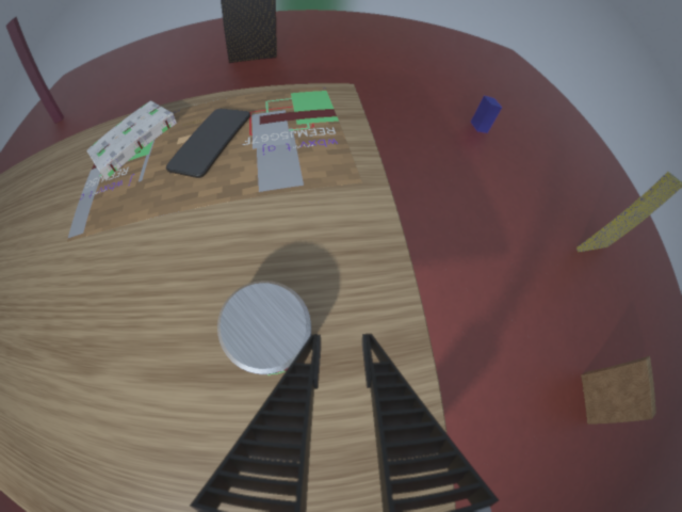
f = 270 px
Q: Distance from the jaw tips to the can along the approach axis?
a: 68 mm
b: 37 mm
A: a
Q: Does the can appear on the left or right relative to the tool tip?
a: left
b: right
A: a
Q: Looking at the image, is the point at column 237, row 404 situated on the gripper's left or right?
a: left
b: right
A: a
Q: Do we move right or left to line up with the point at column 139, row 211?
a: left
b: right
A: a
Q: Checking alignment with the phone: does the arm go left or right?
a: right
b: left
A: b
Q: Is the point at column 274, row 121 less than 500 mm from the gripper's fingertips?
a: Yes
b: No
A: a
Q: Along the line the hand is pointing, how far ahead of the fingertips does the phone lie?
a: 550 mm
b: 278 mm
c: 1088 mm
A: b
